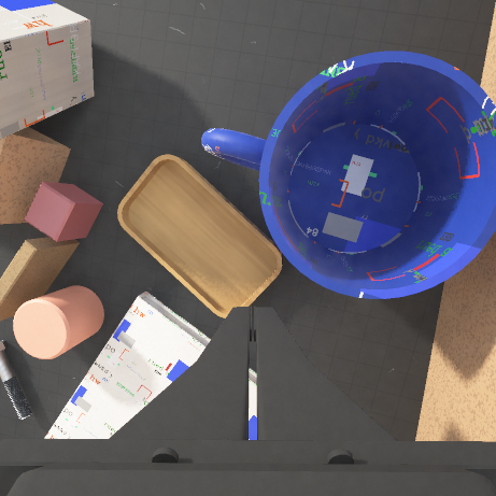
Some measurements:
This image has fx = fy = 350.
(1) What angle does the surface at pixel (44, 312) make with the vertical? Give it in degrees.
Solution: 90
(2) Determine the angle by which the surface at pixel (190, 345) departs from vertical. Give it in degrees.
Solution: 89
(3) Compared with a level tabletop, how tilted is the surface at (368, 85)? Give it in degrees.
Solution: 87
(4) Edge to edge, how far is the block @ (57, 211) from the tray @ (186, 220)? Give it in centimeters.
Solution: 1.5
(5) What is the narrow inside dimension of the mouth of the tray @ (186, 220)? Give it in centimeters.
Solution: 4.8
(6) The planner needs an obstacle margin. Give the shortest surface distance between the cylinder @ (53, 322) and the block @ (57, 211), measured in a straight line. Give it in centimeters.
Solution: 3.2
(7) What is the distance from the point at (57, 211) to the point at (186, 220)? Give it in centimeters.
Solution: 6.9
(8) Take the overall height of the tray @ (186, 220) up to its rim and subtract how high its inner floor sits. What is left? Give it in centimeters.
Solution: 0.8
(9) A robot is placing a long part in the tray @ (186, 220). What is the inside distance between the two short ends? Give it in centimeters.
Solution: 9.0
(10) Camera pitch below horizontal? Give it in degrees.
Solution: 79
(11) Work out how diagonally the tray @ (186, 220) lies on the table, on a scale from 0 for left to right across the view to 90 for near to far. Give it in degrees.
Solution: 42
